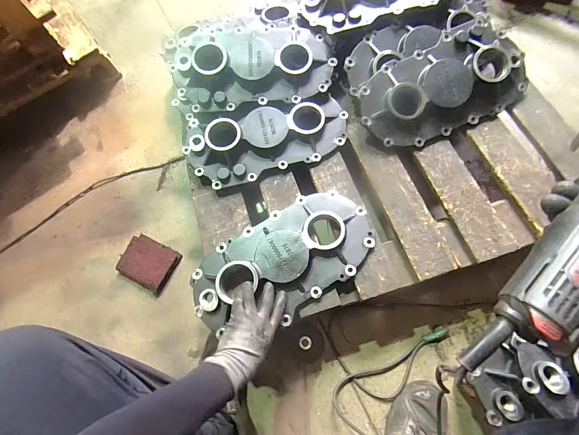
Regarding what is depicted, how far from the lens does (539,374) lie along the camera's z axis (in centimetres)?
48.4

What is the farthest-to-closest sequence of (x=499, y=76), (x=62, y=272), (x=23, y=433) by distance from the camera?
(x=62, y=272) → (x=499, y=76) → (x=23, y=433)

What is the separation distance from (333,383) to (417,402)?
173 millimetres

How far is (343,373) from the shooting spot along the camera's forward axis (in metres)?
0.662

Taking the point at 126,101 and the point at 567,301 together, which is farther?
the point at 126,101

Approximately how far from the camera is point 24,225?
0.898 m

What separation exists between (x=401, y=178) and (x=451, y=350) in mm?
409

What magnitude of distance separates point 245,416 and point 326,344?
0.780ft

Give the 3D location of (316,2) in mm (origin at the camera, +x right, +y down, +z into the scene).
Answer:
(68, -545, 744)

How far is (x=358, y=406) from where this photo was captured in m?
0.636

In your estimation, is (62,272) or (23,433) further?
(62,272)

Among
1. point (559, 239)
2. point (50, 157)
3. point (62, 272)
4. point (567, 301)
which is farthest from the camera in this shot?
point (50, 157)

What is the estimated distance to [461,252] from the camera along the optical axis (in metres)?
0.618

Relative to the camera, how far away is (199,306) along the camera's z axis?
59.9 cm

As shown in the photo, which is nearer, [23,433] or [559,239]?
[559,239]

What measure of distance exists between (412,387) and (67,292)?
2.993ft

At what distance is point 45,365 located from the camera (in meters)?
0.309

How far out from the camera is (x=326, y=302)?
591 millimetres

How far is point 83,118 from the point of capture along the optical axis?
1010 mm

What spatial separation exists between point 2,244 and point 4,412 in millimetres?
865

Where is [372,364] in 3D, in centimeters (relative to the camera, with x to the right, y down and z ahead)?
(19.0, 33.6, 66.7)

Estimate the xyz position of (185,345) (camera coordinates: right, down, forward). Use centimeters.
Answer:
(-26.1, 32.1, 72.5)

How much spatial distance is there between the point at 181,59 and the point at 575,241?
2.587ft
